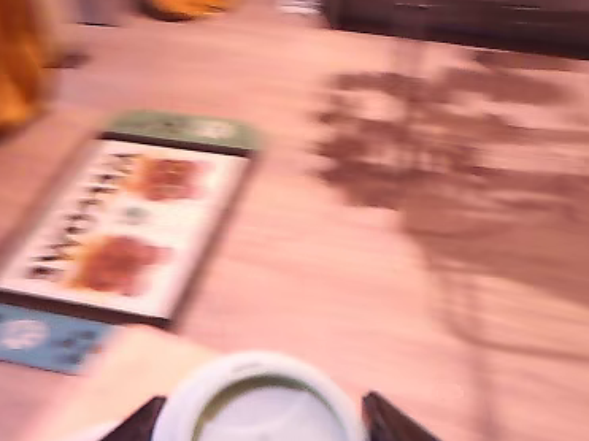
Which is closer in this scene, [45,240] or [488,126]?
[45,240]

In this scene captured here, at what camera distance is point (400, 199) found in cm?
162.7

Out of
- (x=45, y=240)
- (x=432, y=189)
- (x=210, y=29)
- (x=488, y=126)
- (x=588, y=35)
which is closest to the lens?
(x=45, y=240)

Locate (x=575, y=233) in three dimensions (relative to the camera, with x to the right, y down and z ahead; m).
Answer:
(0.576, 0.030, 1.539)

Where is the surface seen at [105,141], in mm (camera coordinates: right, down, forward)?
(-479, -200, 1798)

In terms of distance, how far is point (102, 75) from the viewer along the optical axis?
2079 millimetres

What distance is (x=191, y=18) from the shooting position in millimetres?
2397

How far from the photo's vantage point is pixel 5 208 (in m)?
1.581

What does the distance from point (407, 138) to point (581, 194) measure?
1.369 feet

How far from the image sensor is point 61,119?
1.884 meters

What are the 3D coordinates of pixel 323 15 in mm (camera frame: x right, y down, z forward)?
(89, -659, 2360)

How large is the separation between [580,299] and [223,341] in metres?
0.672

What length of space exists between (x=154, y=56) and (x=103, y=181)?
66.2 centimetres

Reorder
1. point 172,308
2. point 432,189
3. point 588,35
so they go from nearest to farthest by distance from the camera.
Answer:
point 172,308, point 432,189, point 588,35

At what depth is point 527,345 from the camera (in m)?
1.298

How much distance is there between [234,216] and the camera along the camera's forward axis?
5.163 feet

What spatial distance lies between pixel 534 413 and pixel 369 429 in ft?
3.835

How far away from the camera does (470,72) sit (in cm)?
209.4

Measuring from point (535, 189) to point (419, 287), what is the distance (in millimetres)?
433

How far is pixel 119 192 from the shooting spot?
1.628 m

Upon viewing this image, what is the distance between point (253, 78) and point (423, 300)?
3.160ft

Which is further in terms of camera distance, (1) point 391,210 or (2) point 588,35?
(2) point 588,35

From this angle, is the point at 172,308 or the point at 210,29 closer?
the point at 172,308
